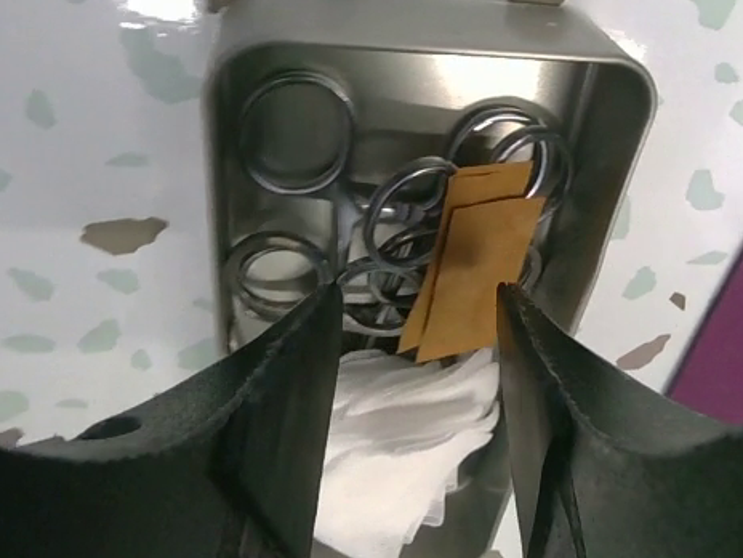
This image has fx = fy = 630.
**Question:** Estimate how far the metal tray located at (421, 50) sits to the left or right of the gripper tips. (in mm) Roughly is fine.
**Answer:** 2 mm to the right.

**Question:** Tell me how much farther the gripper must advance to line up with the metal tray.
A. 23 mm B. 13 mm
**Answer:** B. 13 mm

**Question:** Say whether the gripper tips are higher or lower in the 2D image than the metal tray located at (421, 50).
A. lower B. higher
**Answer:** A. lower

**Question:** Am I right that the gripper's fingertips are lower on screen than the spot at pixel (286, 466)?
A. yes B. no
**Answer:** B. no

